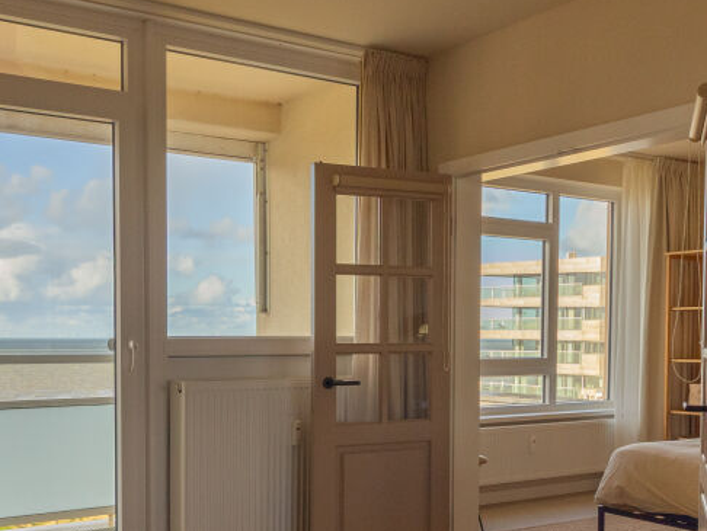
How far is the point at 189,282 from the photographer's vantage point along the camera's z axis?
4.00 m

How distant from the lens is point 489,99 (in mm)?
4481

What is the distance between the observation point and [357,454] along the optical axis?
13.4 feet

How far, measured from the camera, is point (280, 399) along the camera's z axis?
4092 millimetres

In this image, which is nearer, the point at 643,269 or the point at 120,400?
the point at 120,400

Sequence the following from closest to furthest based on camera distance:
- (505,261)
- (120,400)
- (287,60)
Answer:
(120,400)
(287,60)
(505,261)

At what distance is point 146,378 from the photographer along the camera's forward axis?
3723 mm

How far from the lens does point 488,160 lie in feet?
14.5

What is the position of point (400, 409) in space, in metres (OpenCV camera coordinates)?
(0.21, 0.72, 4.30)

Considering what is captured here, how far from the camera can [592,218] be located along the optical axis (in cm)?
735

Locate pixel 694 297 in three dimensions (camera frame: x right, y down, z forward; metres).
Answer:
(2.55, 0.31, 7.33)

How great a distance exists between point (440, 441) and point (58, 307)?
78.0 inches

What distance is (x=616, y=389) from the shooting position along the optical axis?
7254 millimetres

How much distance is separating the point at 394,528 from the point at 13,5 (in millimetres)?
2897

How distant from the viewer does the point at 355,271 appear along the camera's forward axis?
416 centimetres

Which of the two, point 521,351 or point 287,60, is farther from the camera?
point 521,351

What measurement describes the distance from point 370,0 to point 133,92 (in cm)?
107

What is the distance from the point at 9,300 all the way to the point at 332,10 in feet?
6.20

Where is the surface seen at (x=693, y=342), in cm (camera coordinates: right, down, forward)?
(255, 65, 731)

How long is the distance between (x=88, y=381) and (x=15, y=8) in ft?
5.17

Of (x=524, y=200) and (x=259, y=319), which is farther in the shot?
(x=524, y=200)

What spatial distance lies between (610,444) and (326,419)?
12.4 ft

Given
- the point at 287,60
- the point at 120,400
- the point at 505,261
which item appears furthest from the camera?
the point at 505,261
